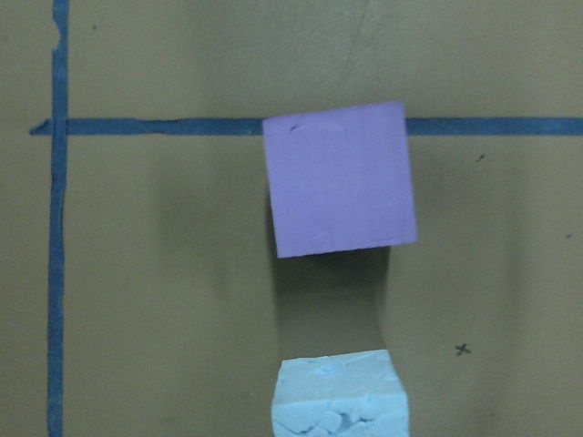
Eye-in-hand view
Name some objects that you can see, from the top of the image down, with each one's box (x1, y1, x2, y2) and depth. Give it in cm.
- purple cube: [263, 102, 417, 258]; 17.8 cm
- light blue foam block: [271, 350, 409, 437]; 18.4 cm

